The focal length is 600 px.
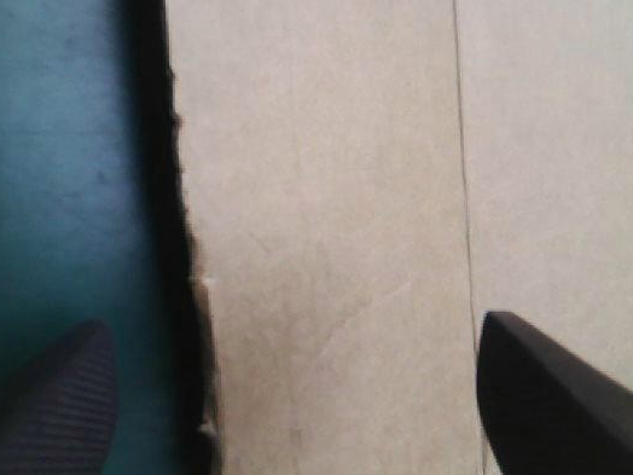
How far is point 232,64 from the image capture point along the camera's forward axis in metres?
0.151

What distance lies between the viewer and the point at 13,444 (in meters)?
0.080

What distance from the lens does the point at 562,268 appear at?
0.764 ft

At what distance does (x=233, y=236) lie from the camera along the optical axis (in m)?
0.155

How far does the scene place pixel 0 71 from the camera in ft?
0.414

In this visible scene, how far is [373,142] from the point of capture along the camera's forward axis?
0.180 meters

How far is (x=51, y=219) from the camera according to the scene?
0.441ft

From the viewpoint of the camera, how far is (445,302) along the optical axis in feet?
0.663

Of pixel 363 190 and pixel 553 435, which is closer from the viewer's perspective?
pixel 553 435

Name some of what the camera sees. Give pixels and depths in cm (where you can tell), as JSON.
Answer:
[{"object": "teal-green cover", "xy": [21, 160], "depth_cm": 13.0}, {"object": "board", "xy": [323, 183]}]

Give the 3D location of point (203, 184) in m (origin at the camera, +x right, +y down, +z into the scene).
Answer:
(-0.029, -0.013, 0.149)

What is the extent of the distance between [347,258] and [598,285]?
0.405ft

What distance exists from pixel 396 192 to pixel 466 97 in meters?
0.044

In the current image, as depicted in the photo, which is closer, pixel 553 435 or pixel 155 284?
pixel 553 435

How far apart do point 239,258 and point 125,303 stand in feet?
0.101

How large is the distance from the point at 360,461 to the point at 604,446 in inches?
4.61

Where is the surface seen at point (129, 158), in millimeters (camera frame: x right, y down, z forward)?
(-45, -19, 142)

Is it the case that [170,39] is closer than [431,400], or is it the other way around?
[170,39]
